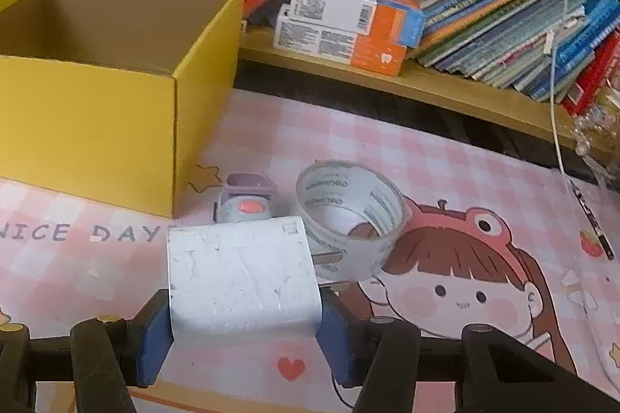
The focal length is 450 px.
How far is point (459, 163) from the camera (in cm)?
43.4
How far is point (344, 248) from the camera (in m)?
0.285
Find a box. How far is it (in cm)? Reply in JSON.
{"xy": [65, 117], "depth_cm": 28.5}
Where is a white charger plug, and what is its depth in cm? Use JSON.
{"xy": [243, 277], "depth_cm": 13.5}
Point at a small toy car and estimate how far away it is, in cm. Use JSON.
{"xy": [246, 202], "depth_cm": 29.6}
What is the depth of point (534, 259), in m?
0.342
